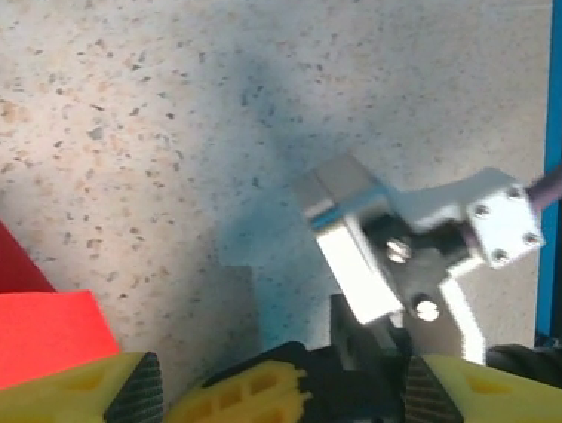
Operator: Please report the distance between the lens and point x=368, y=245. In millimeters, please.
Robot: 154 mm
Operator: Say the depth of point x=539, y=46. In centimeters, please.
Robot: 47.0 cm
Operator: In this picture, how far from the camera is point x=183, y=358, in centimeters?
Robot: 20.4 cm
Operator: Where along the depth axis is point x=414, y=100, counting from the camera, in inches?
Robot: 12.3 in
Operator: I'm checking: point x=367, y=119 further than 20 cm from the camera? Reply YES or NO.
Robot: YES
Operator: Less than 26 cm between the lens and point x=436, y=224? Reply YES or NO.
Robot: YES
